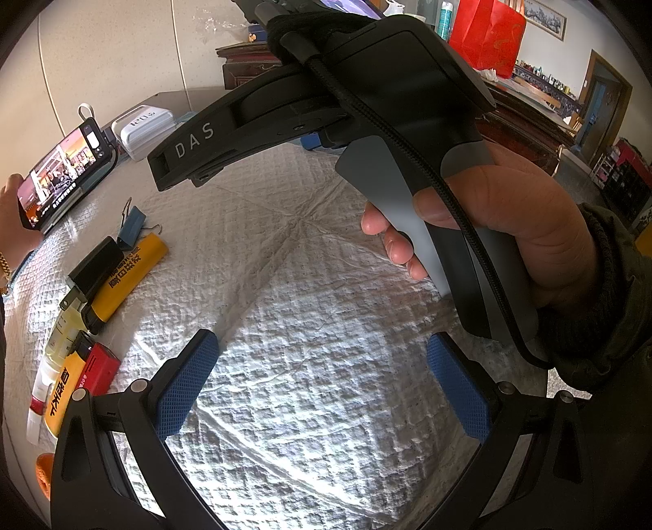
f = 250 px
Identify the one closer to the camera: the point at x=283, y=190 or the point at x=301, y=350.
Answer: It looks like the point at x=301, y=350 is nearer.
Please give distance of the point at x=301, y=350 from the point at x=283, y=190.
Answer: The distance is about 4.6 inches.
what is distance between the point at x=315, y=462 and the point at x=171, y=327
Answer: The distance is about 3.8 inches.
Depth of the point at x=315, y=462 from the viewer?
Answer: About 3.2 inches from the camera.
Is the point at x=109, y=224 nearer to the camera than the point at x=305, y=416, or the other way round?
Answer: It looks like the point at x=305, y=416 is nearer.
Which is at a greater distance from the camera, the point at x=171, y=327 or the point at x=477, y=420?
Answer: Looks like the point at x=171, y=327.
